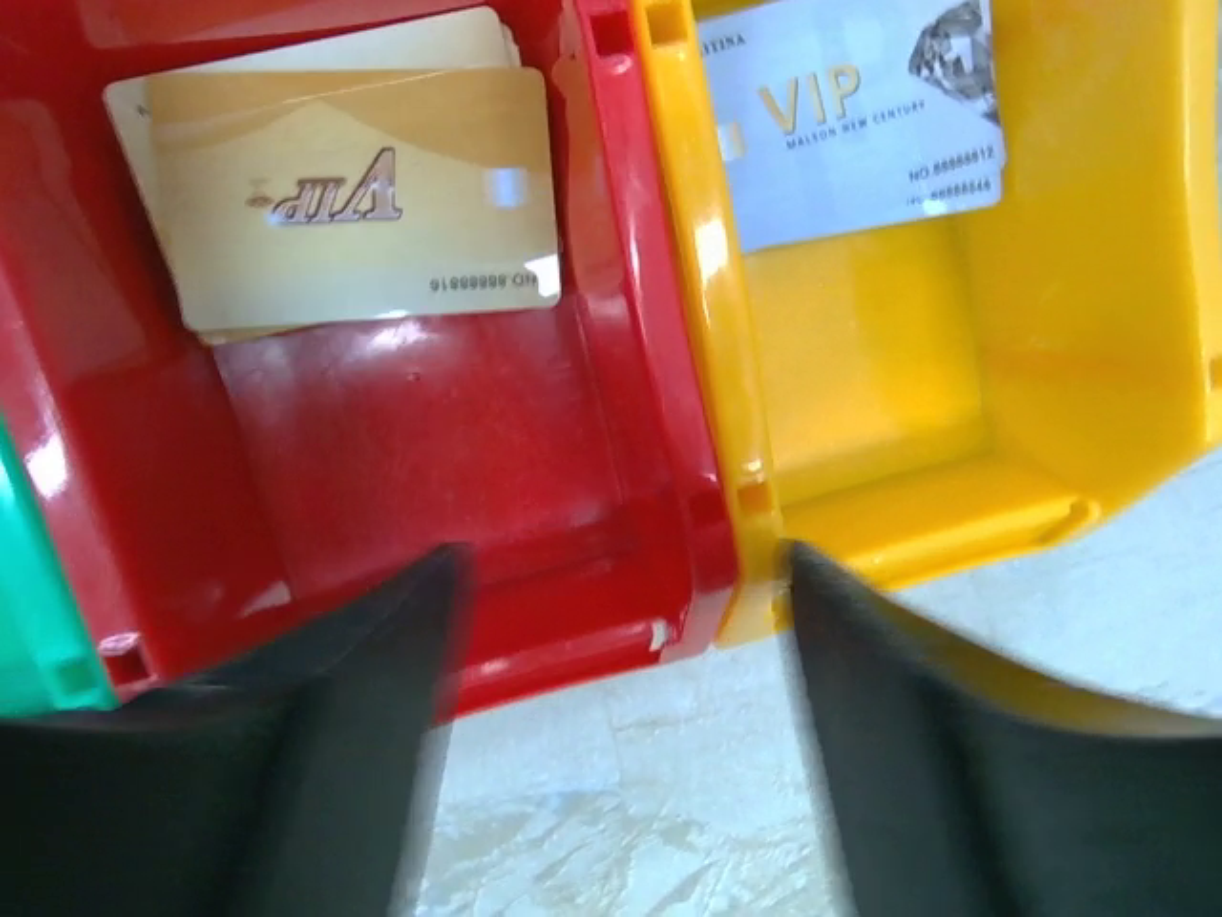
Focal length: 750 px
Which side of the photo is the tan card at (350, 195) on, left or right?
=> Left.
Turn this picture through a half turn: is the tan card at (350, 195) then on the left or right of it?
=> Right.
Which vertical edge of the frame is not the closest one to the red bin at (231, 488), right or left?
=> Right.
